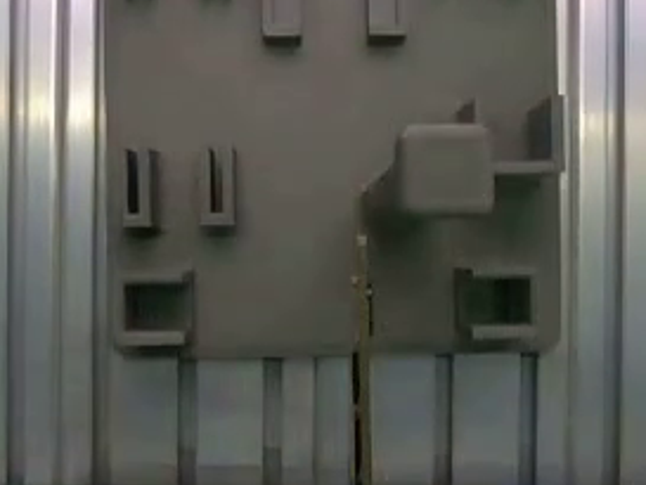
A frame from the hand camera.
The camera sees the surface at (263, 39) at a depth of 42.8 centimetres.
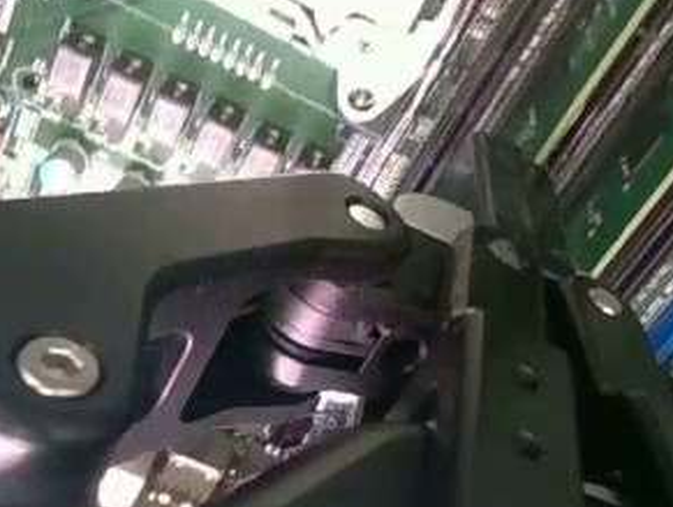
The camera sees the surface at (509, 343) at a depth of 9.8 centimetres.
